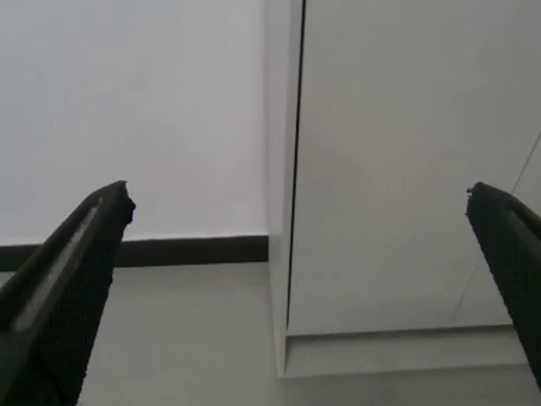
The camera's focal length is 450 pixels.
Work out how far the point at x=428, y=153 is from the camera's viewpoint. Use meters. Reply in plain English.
The point at x=428, y=153 sits about 0.385 m away.
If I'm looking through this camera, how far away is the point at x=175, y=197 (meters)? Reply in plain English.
Roughly 0.677 m from the viewpoint.
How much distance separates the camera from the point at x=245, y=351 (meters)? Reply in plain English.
About 0.650 m.
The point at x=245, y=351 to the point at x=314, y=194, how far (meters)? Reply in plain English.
That's roughly 0.343 m.
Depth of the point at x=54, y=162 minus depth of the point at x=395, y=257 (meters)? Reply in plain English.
Roughly 0.155 m.
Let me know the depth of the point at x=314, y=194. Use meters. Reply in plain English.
Somewhere near 0.400 m.
